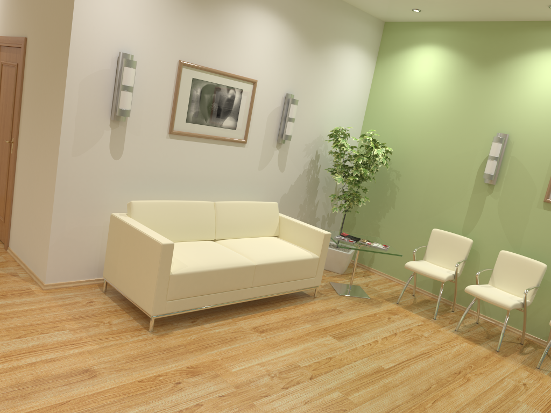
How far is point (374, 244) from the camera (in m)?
5.457
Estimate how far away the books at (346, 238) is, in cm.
552.4
